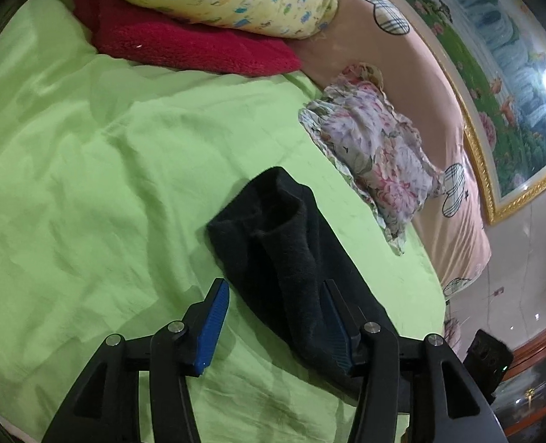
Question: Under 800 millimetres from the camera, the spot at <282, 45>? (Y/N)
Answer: Y

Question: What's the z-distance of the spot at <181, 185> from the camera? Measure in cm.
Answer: ~16.4 centimetres

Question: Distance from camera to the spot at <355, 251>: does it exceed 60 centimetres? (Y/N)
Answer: N

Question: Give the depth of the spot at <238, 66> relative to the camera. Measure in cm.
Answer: ~29.8 centimetres

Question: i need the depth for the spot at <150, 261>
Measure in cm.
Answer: ~12.6 centimetres

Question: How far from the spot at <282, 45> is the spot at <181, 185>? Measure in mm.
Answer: ~472 millimetres

